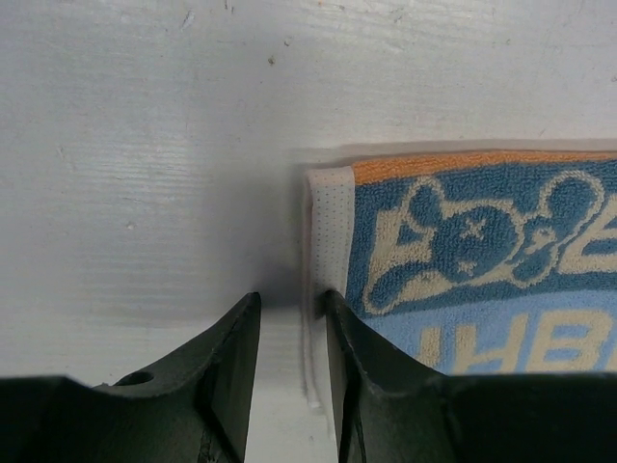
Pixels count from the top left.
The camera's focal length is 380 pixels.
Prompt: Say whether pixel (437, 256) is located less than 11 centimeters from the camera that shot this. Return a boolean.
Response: false

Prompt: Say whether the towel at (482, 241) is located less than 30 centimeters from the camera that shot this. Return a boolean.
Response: true

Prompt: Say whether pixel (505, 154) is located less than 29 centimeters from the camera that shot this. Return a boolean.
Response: true

